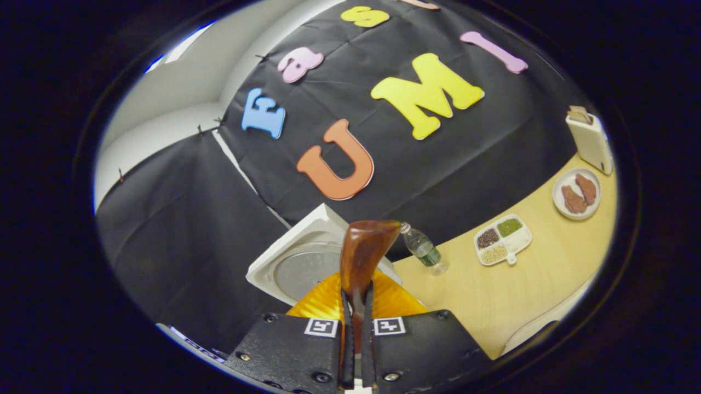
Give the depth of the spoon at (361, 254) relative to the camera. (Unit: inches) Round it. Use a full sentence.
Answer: In this image, the depth of the spoon at (361, 254) is roughly 3 inches.
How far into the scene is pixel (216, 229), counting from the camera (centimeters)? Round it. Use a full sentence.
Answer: From the lens, pixel (216, 229) is about 72 centimeters away.
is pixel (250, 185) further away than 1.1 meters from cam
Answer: no
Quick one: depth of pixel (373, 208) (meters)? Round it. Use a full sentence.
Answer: The estimated depth of pixel (373, 208) from the camera is 0.65 meters.
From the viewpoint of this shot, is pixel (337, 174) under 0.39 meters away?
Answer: no
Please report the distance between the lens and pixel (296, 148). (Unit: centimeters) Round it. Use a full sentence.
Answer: Pixel (296, 148) sits 72 centimeters from the camera.
